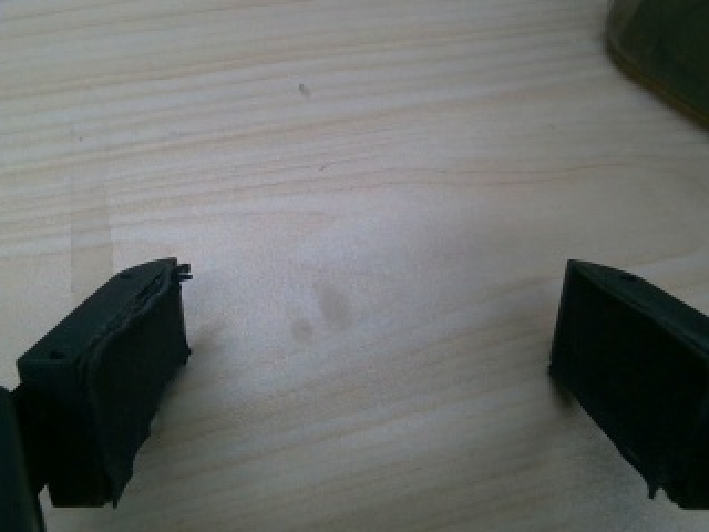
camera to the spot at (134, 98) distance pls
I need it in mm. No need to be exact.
135

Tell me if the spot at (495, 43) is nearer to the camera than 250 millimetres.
yes

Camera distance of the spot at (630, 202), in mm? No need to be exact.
125

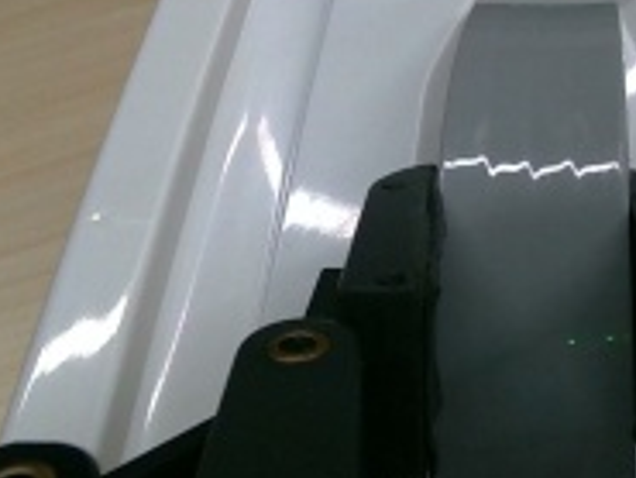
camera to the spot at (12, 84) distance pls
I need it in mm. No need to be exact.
366

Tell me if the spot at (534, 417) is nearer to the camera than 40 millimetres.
no

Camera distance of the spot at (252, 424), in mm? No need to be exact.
64

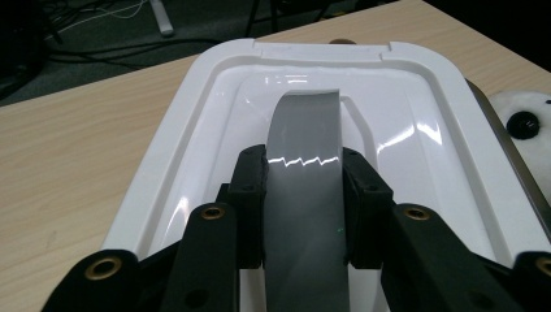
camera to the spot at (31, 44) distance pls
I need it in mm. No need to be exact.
1316

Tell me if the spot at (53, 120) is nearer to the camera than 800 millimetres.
yes

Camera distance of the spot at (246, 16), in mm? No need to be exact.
1727

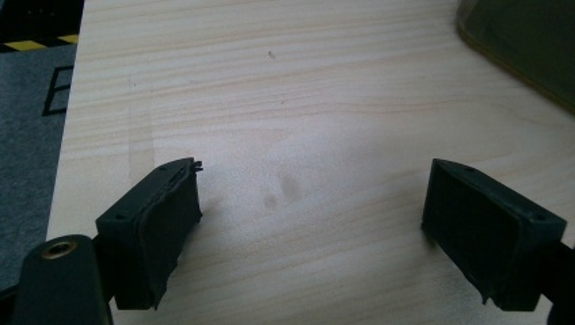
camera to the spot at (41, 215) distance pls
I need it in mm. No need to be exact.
737

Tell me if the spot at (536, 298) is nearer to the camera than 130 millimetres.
yes

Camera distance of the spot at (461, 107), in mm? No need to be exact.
126

